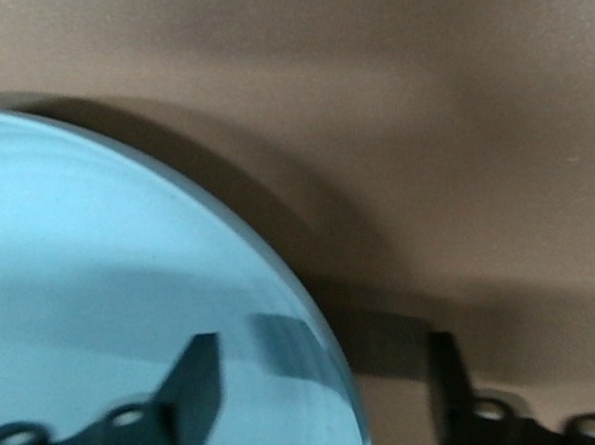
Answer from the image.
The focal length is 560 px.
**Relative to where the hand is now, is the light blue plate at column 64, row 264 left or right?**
The answer is left.

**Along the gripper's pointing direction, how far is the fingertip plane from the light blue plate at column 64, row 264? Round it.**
1 centimeter along the approach axis.

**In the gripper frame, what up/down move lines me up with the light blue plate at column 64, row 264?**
It's 2.4 cm up.

